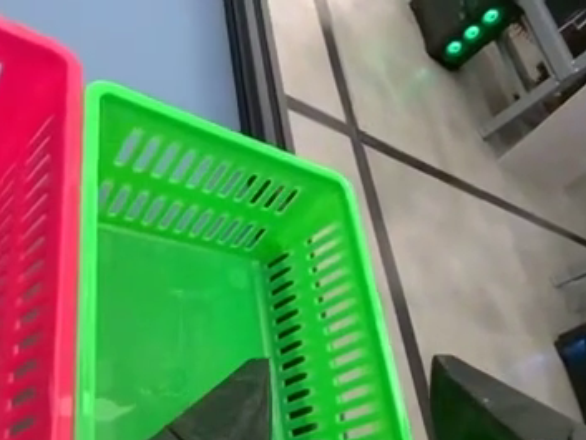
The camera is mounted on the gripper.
Operator: What forward distance along the gripper's pointing direction separates the fingertips from the green basket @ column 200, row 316?
[A] 0.21 meters
[B] 0.42 meters
[C] 0.11 meters
Robot: [C] 0.11 meters
Operator: Is the target, the green basket, left or right of where the fingers are?
[A] left
[B] right
Robot: [A] left
